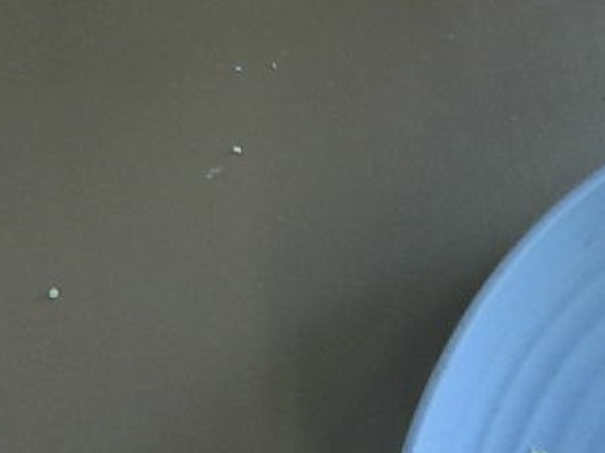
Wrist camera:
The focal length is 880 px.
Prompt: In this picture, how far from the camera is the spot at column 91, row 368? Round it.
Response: 0.20 m

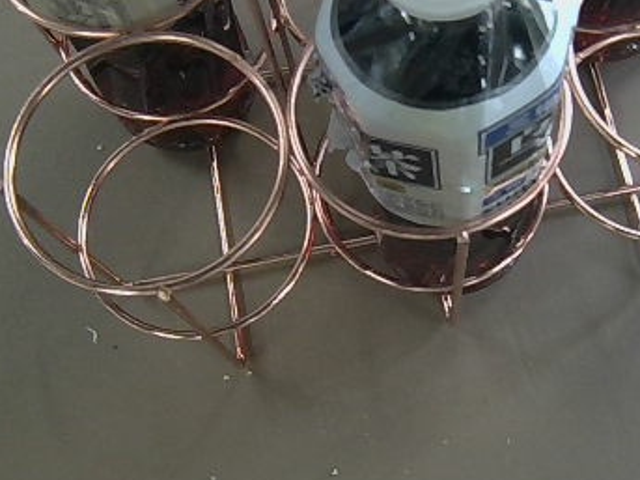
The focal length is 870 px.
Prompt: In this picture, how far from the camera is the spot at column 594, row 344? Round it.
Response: 0.35 m

